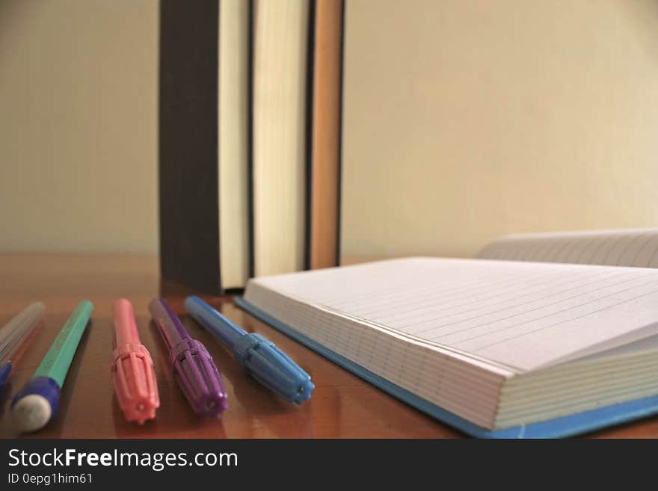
Edge to edge, how wide is the purple marker at pixel 191,362? -> My estimate is 14 mm.
Give me the width of the navy blue pen at pixel 255,353, please. -> 14 mm, roughly.
will need to grip the green marker at pixel 50,374, how wide is it -> About 10 mm, judging by the image.
